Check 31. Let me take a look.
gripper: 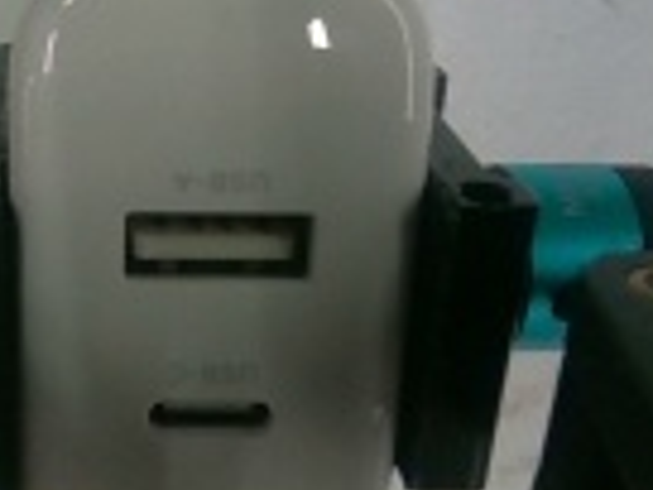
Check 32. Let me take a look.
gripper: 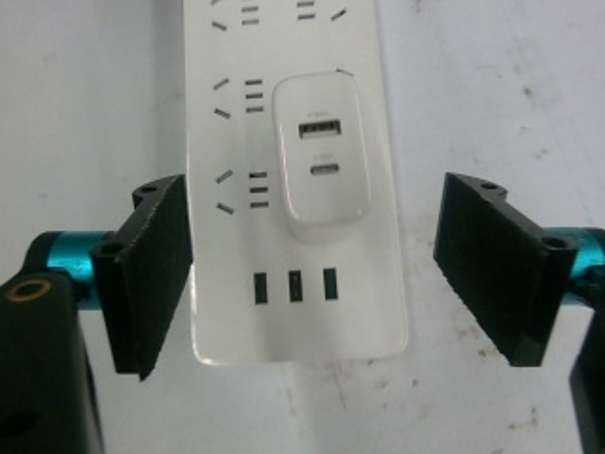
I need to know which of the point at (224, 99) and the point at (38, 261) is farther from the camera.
When the point at (224, 99) and the point at (38, 261) are compared by camera distance, the farther is the point at (224, 99).
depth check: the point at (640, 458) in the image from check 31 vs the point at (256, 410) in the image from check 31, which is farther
Seen from the camera, of the point at (640, 458) in the image from check 31 and the point at (256, 410) in the image from check 31 the further one is the point at (256, 410) in the image from check 31.
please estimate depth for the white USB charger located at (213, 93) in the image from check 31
From the lens, the white USB charger located at (213, 93) in the image from check 31 is about 0.087 m away.
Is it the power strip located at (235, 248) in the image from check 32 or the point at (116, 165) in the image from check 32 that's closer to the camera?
Between the power strip located at (235, 248) in the image from check 32 and the point at (116, 165) in the image from check 32, the one closer to the camera is the power strip located at (235, 248) in the image from check 32.
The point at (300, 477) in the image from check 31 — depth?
The point at (300, 477) in the image from check 31 is at a depth of 0.099 m.
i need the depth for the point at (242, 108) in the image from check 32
The point at (242, 108) in the image from check 32 has a depth from the camera of 0.177 m.
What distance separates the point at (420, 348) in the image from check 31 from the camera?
From where the picture was taken, the point at (420, 348) in the image from check 31 is about 0.096 m away.
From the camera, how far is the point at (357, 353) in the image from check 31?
Relative to the camera, the point at (357, 353) in the image from check 31 sits at a depth of 0.096 m.
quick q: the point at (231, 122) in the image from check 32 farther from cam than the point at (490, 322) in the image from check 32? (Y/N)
Y
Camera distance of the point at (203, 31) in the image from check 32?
By my estimate, the point at (203, 31) in the image from check 32 is 0.184 m from the camera.
